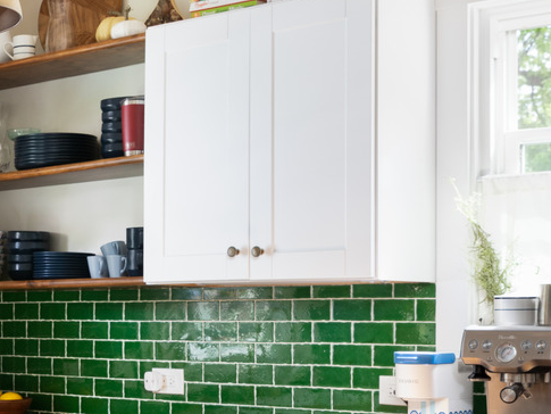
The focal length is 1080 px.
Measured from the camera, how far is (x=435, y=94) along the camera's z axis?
3.44 meters

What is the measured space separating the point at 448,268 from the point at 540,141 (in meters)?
0.49

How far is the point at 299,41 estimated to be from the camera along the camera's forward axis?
10.9 ft

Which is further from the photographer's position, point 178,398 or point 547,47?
point 178,398

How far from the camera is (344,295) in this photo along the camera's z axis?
3.62m

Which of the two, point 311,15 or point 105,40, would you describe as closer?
point 311,15

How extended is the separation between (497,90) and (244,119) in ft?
2.64

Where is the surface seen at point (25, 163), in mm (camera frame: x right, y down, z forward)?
(-978, -171, 4193)

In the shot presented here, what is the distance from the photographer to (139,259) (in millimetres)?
3860

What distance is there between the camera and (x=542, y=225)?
331 cm

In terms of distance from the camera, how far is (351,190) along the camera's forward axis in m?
3.16

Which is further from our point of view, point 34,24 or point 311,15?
point 34,24

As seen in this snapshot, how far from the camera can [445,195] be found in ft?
11.2

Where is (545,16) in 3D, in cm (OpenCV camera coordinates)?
(84, -59, 339)

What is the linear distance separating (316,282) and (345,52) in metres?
0.73

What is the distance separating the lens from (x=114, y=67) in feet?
14.1

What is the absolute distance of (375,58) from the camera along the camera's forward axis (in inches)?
125

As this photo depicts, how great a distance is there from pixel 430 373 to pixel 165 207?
3.51ft

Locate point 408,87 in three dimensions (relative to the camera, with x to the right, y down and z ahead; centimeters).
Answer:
(40, -37, 331)

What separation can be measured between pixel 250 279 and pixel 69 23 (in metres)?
1.47

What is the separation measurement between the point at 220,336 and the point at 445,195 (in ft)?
3.42
